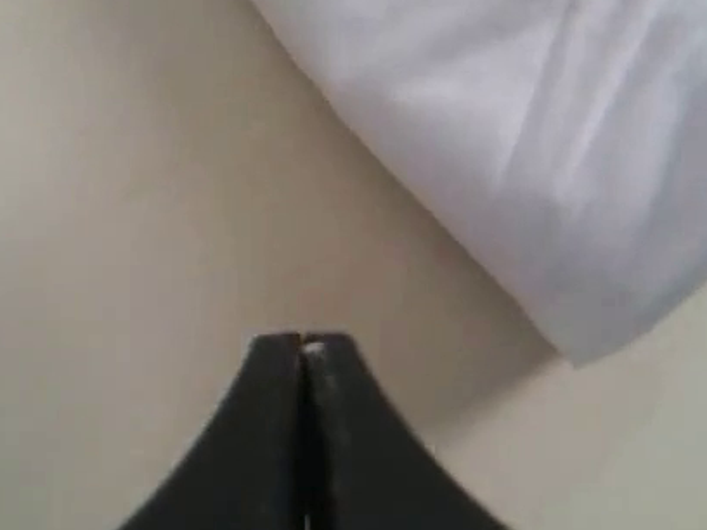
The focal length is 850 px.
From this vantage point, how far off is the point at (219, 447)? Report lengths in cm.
8.8 cm

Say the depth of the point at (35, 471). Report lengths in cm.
26.0 cm

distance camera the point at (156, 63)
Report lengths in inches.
10.6 in

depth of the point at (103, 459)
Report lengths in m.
0.262 m

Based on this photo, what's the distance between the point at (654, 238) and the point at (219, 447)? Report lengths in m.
0.158 m

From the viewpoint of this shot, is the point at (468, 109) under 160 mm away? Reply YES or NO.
NO

